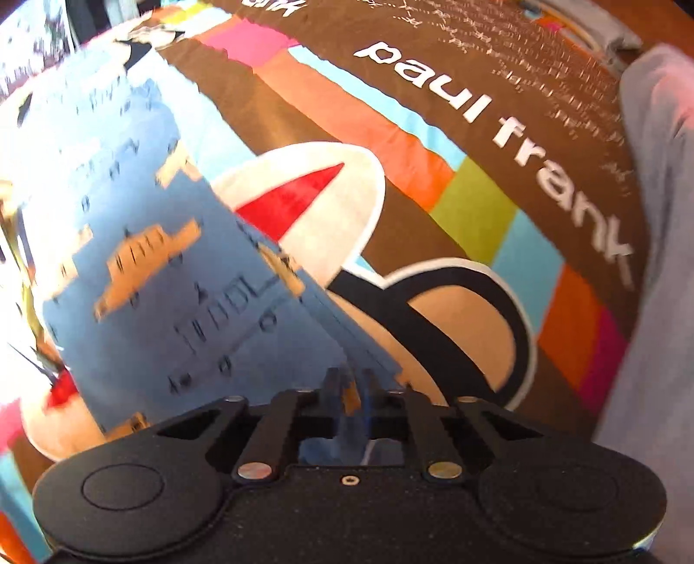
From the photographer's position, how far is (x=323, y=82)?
28.6 cm

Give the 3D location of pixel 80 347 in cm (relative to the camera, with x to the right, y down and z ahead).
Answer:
(-18.6, 3.2, 16.3)

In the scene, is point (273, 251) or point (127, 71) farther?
point (127, 71)

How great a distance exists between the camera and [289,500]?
4.8 cm

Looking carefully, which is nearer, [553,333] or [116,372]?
[116,372]

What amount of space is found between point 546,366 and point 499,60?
464 mm

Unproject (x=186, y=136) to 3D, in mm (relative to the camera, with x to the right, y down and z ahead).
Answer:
(-150, -148, 239)

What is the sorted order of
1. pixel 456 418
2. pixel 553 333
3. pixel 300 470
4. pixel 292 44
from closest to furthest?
pixel 300 470 → pixel 456 418 → pixel 553 333 → pixel 292 44

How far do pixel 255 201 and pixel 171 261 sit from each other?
2.93 inches

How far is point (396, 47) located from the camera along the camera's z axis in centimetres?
33.5

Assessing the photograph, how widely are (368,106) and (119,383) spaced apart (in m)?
0.313

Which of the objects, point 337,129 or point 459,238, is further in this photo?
point 337,129

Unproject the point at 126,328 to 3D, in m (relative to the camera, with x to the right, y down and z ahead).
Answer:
(-0.148, 0.019, 0.176)

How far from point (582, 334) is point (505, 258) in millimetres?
92

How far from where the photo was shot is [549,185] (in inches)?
10.54

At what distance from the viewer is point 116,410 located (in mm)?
155

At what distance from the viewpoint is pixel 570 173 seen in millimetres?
281

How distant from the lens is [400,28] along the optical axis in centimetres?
36.5

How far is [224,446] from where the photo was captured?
64 mm

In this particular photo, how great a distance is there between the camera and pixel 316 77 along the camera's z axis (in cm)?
28.9

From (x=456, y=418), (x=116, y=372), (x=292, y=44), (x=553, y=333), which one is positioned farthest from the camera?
(x=292, y=44)

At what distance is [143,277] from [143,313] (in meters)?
0.026

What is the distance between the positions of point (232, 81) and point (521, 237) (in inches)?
12.93
